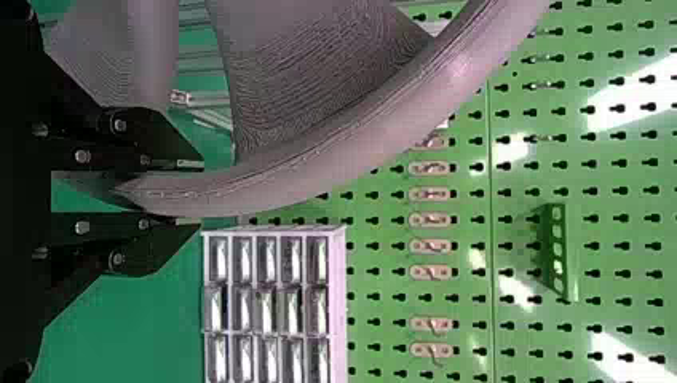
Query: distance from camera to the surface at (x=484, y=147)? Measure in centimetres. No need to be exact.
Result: about 64 centimetres
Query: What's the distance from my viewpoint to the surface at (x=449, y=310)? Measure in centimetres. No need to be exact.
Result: about 66 centimetres
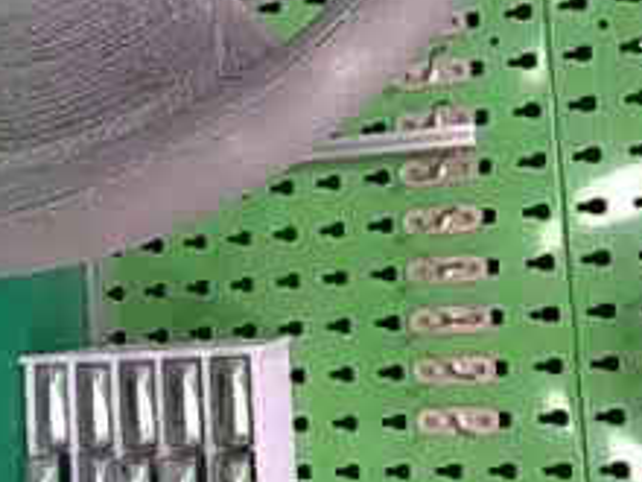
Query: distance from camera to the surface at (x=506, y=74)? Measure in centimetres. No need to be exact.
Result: about 66 centimetres
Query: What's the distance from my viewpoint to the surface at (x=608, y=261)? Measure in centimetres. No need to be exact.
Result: about 64 centimetres
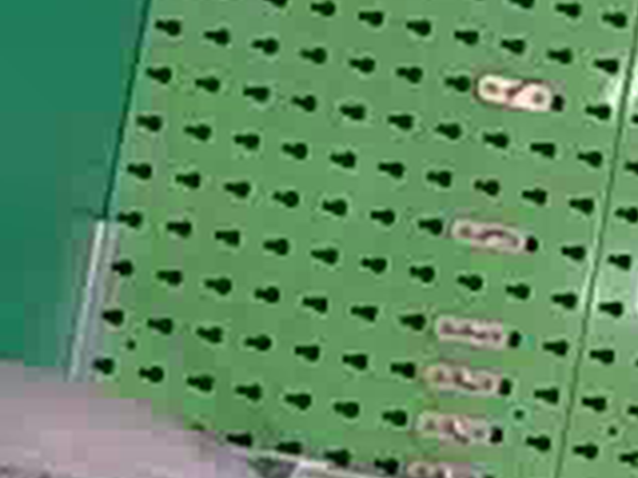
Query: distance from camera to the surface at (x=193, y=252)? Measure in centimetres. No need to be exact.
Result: about 89 centimetres
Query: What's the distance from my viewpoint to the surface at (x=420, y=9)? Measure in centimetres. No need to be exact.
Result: about 89 centimetres
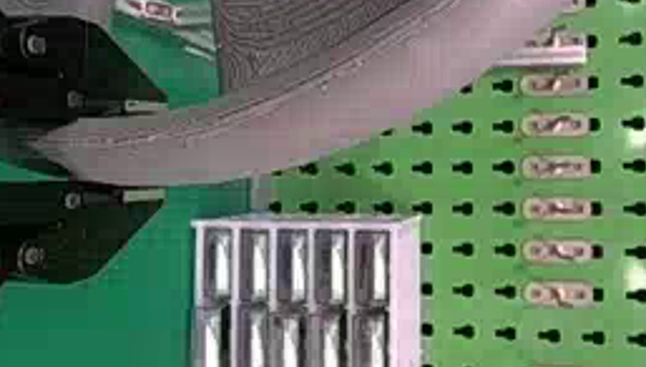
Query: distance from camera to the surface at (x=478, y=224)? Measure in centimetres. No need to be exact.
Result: about 65 centimetres
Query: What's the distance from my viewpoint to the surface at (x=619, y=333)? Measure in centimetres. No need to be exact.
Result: about 60 centimetres
